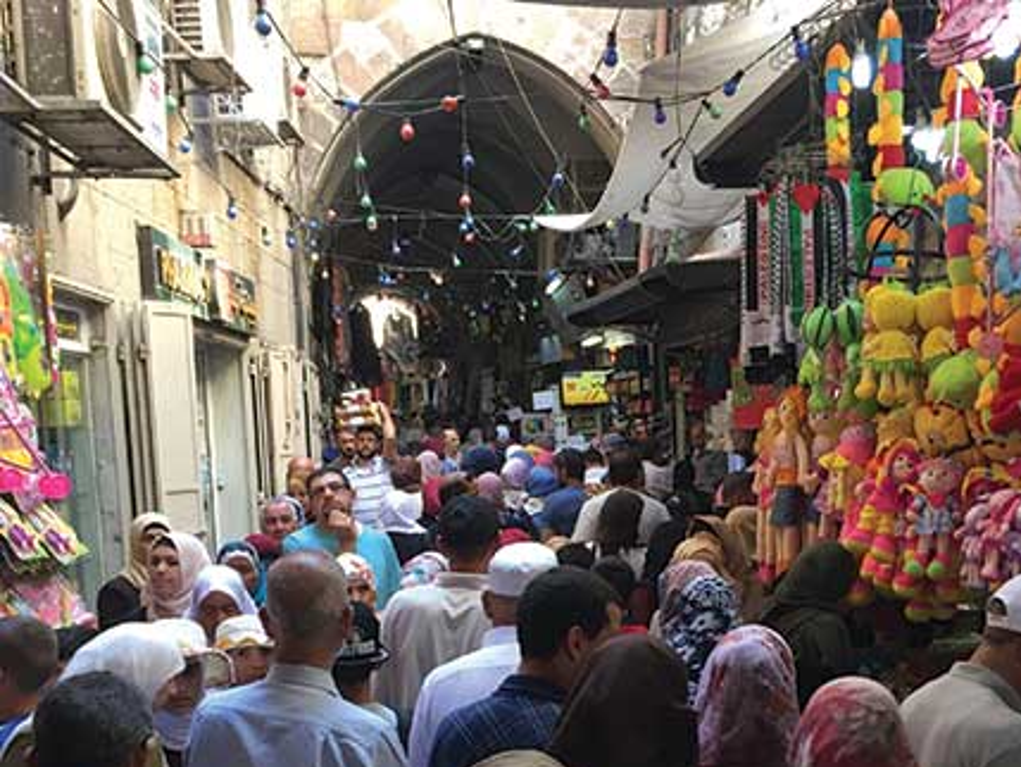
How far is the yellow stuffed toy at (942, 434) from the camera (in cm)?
431.6
